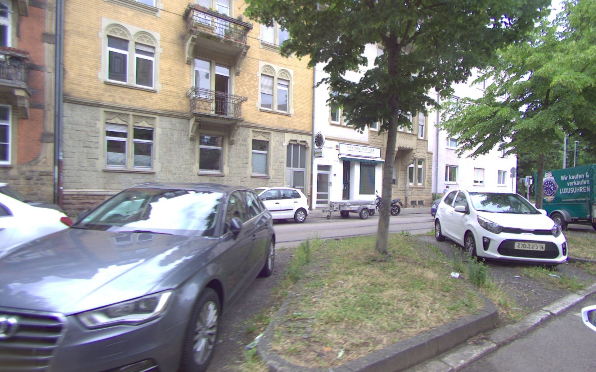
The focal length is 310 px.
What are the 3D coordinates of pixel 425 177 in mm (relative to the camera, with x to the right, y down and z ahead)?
(10024, -833, 24402)

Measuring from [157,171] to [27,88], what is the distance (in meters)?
5.10

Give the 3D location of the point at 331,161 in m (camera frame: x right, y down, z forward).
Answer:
(1.90, -1.62, 19.00)

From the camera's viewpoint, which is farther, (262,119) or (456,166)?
(456,166)

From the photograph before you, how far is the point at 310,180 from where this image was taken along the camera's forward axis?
59.4 ft

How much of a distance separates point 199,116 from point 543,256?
13.0 m

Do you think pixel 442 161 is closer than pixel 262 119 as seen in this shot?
No

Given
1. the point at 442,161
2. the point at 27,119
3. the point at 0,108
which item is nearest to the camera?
the point at 27,119

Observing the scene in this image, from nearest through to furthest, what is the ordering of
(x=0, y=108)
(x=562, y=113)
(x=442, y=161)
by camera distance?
1. (x=562, y=113)
2. (x=0, y=108)
3. (x=442, y=161)

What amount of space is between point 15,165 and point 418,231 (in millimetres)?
14065

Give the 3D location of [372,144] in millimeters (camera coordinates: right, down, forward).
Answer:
(4967, -2900, 21034)

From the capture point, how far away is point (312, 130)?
18194 millimetres

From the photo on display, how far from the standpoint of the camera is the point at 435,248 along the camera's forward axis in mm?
6381

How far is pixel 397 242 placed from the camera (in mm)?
6957

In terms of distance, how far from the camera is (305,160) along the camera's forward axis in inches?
711

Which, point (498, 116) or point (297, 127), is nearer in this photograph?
point (498, 116)

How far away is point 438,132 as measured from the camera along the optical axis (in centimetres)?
2536

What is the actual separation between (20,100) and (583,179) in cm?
1968

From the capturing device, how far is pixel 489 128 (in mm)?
9911

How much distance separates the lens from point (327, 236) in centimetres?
870

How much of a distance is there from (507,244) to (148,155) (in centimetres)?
1341

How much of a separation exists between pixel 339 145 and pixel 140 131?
11423mm

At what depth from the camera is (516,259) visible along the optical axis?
224 inches
